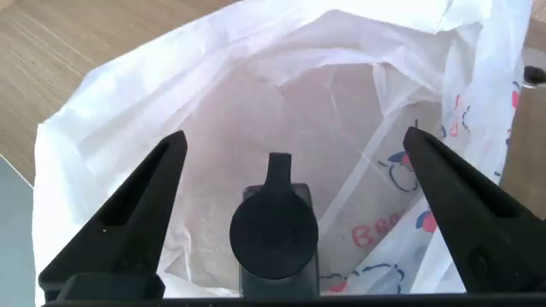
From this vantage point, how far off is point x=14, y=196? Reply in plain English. The distance between the lens and point x=14, y=196 is 24.3 centimetres.
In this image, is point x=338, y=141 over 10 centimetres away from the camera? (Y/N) Y
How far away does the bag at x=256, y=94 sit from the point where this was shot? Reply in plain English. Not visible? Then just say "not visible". In this image, the depth of the bag at x=256, y=94 is roughly 24.5 centimetres.
